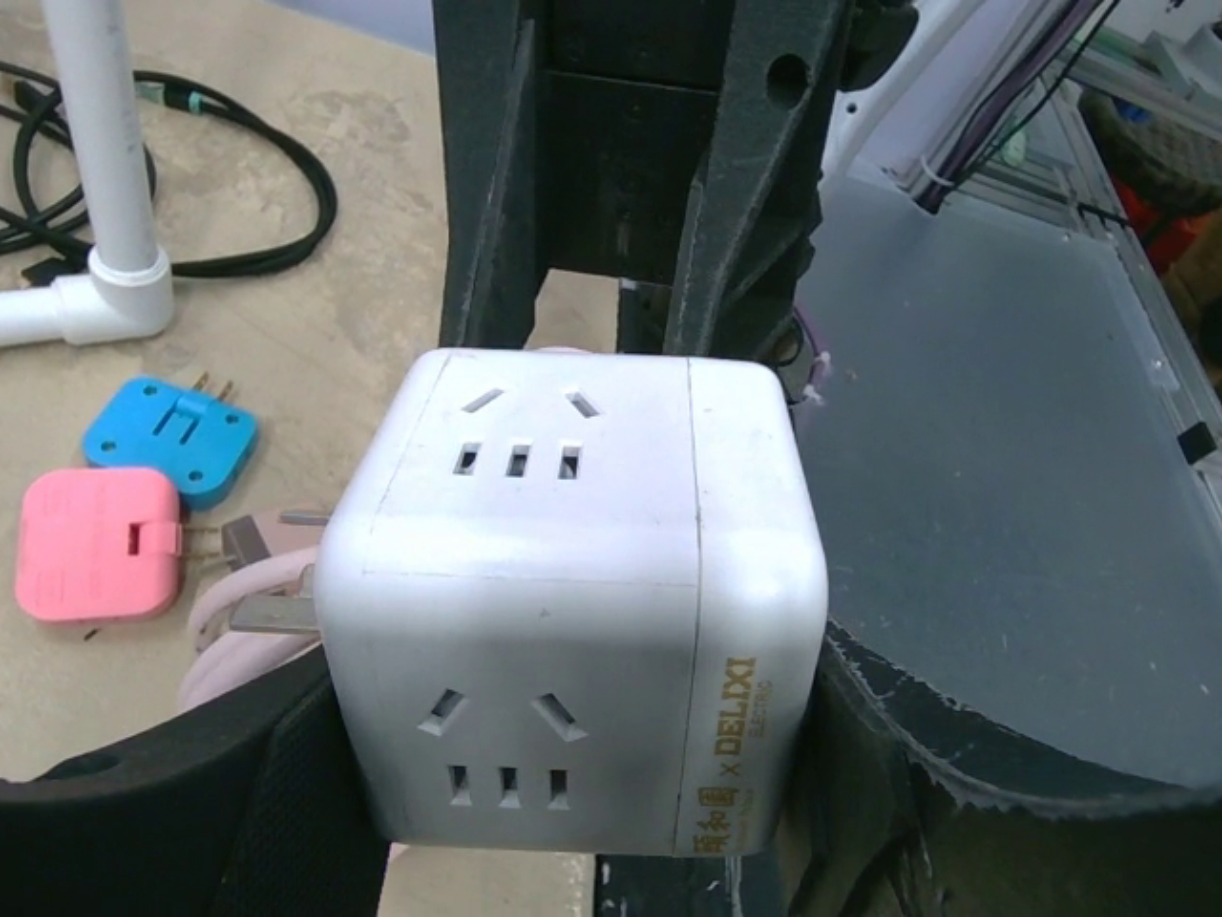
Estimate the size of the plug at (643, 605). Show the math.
Real size: about 5.6 cm
Endpoints: (313, 592), (826, 613)
Size in pixels = sqrt((826 - 313)^2 + (613 - 592)^2) = 513 px
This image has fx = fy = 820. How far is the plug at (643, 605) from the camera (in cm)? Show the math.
Depth = focal length * real size / size in pixels = 820 * 5.6 / 513 = 9.0 cm
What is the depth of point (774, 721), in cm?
9.6
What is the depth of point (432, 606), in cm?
8.8
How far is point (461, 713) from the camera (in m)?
0.10
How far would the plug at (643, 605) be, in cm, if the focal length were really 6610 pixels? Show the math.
Depth = focal length * real size / size in pixels = 6610 * 5.6 / 513 = 72.2 cm
